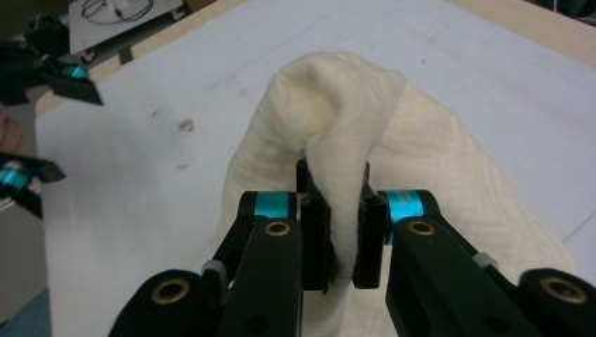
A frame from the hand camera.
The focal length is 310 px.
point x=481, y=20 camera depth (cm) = 33.3
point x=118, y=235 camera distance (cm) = 27.6
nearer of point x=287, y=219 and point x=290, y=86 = point x=287, y=219
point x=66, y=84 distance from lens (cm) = 24.7
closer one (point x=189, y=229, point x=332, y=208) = point x=332, y=208
